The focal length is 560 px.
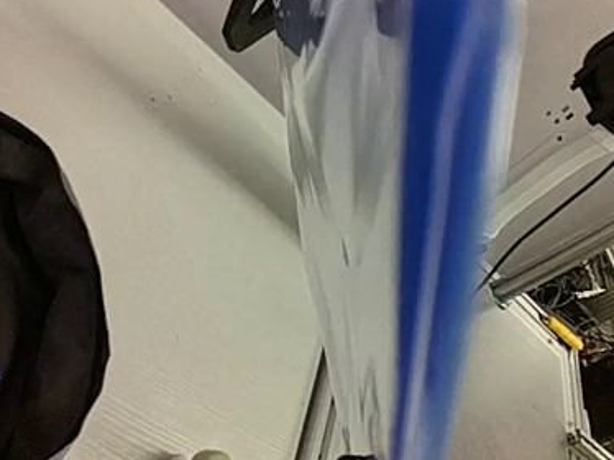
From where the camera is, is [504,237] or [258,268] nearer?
[258,268]

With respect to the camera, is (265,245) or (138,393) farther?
(265,245)

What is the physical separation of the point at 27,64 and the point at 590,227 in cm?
79.0

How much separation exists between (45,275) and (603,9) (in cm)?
64.3

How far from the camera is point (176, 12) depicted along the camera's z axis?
0.714 m

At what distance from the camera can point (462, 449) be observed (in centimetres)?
64.7

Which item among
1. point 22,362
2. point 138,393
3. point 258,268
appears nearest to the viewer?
point 22,362

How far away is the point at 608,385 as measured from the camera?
8.650 ft

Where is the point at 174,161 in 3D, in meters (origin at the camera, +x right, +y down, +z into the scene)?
(-0.139, -0.070, 0.573)

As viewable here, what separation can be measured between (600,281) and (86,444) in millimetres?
3674

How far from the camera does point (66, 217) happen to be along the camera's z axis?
35.5cm

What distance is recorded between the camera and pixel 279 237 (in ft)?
2.064

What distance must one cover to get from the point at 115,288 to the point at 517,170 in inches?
15.07

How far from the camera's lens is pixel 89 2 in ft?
1.927

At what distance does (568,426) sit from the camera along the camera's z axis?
866mm

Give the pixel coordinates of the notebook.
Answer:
[416,216]

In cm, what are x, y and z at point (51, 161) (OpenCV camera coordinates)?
(-17.6, -4.4, 35.6)

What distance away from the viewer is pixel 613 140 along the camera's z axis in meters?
0.434
